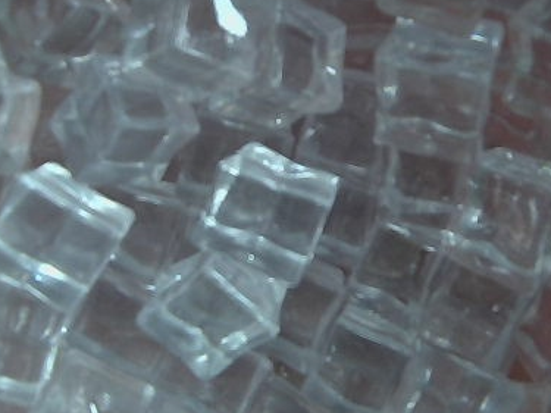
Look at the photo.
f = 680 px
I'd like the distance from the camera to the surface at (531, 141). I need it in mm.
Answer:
about 136 millimetres
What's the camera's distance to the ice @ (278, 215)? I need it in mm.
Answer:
about 147 millimetres
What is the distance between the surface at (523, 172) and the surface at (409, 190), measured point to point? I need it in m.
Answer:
about 0.025 metres
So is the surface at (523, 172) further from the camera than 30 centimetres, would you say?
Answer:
no
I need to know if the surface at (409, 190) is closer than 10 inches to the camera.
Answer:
yes
